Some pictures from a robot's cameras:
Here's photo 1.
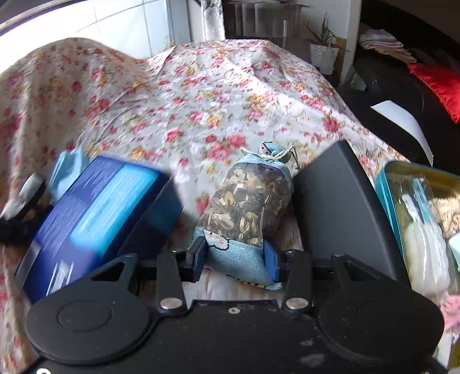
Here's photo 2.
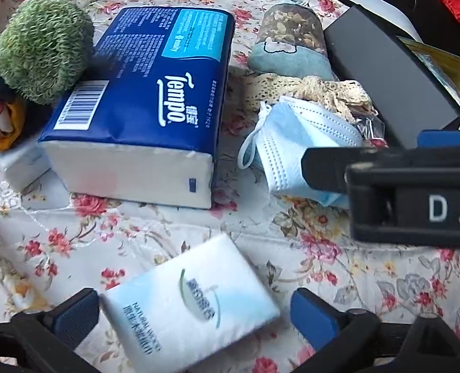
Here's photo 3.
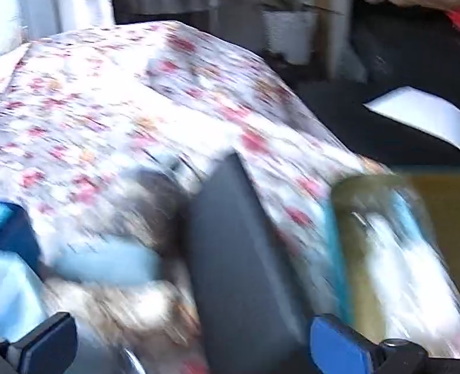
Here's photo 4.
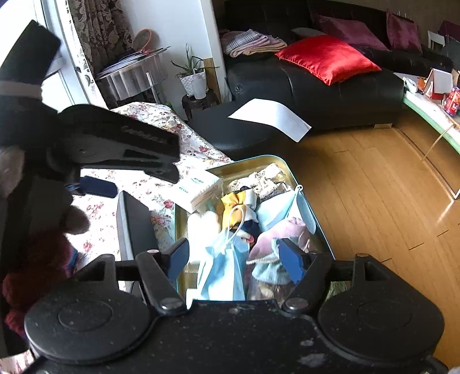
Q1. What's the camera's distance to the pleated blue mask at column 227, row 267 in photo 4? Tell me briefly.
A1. The camera is 20.4 cm from the pleated blue mask at column 227, row 267 in photo 4.

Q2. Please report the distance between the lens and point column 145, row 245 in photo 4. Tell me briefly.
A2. Estimated at 26.2 cm.

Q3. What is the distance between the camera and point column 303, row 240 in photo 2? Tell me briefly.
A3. Maybe 19.3 cm.

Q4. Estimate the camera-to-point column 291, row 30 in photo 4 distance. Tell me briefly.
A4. 153.5 cm from the camera.

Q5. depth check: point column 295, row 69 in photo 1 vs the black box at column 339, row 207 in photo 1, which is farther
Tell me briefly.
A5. Point column 295, row 69 in photo 1 is the farther one.

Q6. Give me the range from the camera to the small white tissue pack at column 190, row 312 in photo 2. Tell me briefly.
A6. That's 13.1 cm.

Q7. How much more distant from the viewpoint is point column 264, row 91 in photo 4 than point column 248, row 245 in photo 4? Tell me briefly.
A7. Estimated 61.4 cm.

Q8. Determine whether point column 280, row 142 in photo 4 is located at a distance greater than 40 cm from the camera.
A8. yes

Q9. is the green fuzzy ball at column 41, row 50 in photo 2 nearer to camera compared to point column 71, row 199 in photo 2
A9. yes

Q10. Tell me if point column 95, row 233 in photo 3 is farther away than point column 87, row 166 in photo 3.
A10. no

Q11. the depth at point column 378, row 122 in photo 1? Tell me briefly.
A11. 46.6 cm.

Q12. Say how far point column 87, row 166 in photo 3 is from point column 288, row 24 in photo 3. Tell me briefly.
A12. 79.3 cm

